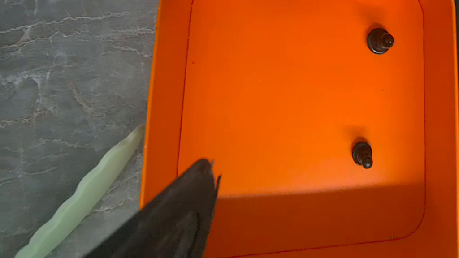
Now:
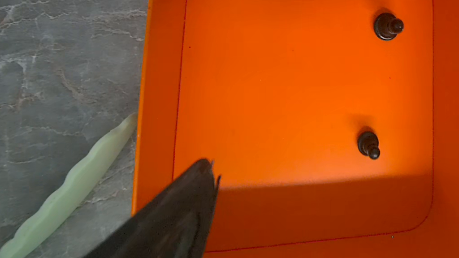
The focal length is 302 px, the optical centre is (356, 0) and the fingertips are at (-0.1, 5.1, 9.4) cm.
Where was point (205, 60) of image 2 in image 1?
[207, 74]
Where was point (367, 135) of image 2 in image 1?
[361, 145]
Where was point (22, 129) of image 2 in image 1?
[36, 141]
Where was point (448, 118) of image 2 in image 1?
[439, 129]
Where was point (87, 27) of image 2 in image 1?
[98, 45]
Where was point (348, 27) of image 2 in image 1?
[343, 41]
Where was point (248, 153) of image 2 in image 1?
[248, 163]
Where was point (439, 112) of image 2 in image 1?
[430, 123]
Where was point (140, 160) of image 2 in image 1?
[146, 170]
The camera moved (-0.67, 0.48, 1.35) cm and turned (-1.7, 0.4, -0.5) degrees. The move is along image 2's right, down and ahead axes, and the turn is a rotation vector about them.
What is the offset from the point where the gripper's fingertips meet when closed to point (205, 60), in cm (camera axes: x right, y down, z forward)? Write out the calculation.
Match in image 1: (207, 74)
Lens distortion: small
With the camera's turn undone = (207, 74) rotated by (1.7, -0.4, 0.5) degrees = (205, 64)
Parallax in y = 64 - 60 = 4 px, too small to triangulate
Depth by eye ≈ 20.8 cm
Right of the camera ≈ -10.4 cm
Down from the camera ≈ 3.8 cm
From the fingertips = (right, down, depth) - fingertips = (-10.4, 3.8, 20.8) - (-0.1, 5.1, 9.4) = (-10.3, -1.3, 11.4) cm
If I closed now, would that point be between the fingertips? no
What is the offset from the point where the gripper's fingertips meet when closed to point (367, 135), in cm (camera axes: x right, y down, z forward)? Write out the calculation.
Match in image 1: (361, 145)
Lens distortion: small
With the camera's turn undone = (361, 145) rotated by (1.7, -0.4, 0.5) degrees = (358, 134)
Parallax in x = 358 - 367 = -9 px, too small to triangulate
Depth by eye ≈ 22.0 cm
Right of the camera ≈ 0.8 cm
Down from the camera ≈ 9.1 cm
From the fingertips = (right, down, depth) - fingertips = (0.8, 9.1, 22.0) - (-0.1, 5.1, 9.4) = (0.9, 4.0, 12.6) cm
If I closed now, would that point be between the fingertips? no
